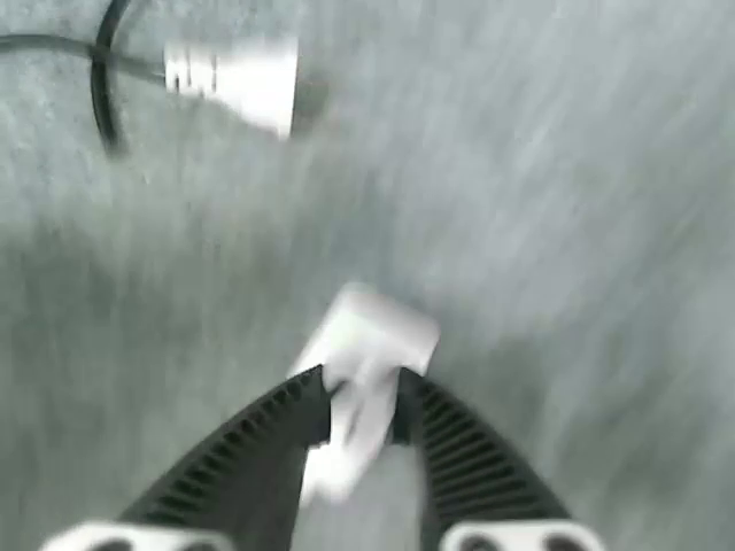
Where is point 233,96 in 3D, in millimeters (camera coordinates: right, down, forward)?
(-39, -52, 158)

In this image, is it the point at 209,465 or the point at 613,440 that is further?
the point at 613,440

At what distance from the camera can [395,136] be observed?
0.511 feet

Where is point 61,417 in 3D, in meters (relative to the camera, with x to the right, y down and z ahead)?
(-0.091, 0.044, 0.158)

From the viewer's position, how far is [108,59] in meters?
0.162

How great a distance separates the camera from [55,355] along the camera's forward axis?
0.520ft

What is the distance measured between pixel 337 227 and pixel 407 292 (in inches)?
1.14

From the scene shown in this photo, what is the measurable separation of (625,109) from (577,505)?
0.119 m

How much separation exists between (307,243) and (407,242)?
0.100 ft

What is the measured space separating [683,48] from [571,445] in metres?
0.121

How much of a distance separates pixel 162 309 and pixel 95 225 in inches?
1.29

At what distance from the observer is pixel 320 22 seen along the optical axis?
0.507 feet

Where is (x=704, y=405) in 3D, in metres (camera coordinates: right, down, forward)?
(0.102, 0.041, 0.156)

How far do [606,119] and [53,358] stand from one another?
180mm

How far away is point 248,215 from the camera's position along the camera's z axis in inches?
6.28

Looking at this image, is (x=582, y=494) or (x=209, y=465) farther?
(x=582, y=494)

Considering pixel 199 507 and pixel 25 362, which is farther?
pixel 25 362

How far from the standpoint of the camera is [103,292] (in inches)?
6.29

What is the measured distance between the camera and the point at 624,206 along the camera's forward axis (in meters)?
0.154

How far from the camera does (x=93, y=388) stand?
15.9 centimetres

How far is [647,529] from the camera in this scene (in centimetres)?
15.8
